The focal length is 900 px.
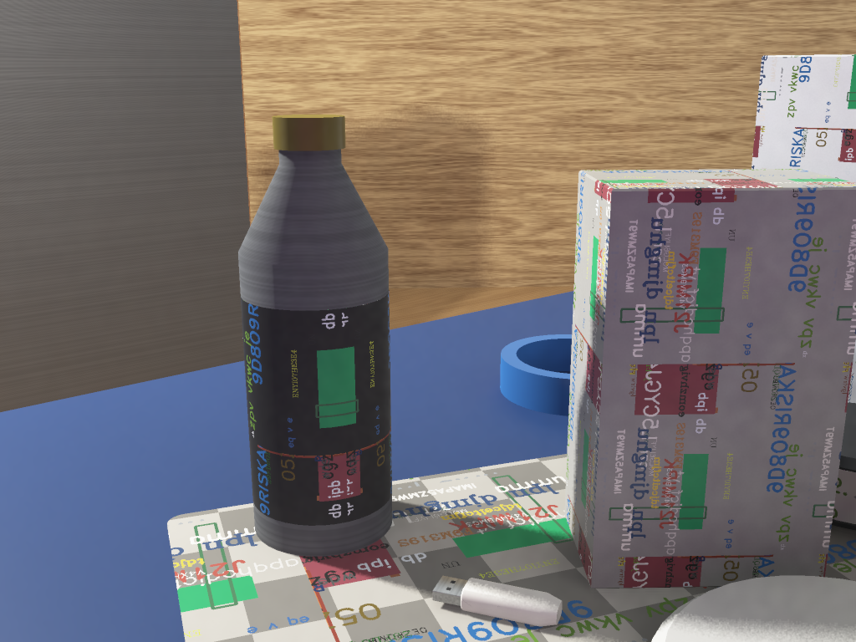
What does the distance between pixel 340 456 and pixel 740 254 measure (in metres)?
0.180

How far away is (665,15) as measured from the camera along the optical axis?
3602 mm

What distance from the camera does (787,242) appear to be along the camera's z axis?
330 millimetres

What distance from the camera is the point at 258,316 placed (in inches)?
14.64

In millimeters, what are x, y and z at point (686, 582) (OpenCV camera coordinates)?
(106, 107, 368)

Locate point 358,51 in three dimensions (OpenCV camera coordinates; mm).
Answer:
(-279, -1077, 3600)

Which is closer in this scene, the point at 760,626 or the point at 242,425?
the point at 760,626

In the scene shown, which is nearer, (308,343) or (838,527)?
(308,343)

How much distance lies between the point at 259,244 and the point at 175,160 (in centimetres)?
131.3

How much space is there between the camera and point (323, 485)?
15.14 inches

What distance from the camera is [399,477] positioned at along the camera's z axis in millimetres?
469

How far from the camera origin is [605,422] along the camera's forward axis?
34.8 cm

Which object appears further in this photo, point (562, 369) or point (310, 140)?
point (562, 369)

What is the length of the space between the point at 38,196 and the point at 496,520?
1.276m

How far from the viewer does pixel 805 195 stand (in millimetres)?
326

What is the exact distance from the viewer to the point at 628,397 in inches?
13.59

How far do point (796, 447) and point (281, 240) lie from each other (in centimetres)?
21.9
